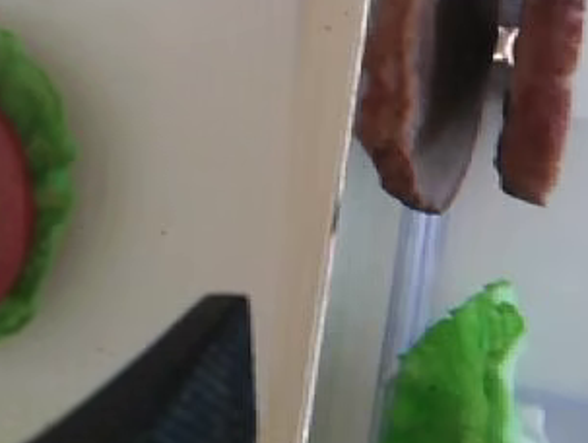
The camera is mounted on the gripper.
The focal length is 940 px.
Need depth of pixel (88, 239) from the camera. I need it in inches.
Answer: 12.8 inches
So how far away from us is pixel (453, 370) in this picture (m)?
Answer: 0.293 metres
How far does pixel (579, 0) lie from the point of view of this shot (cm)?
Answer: 19.8 centimetres
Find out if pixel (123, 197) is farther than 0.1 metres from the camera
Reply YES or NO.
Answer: YES
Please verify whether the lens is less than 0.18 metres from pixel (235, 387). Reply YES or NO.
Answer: YES
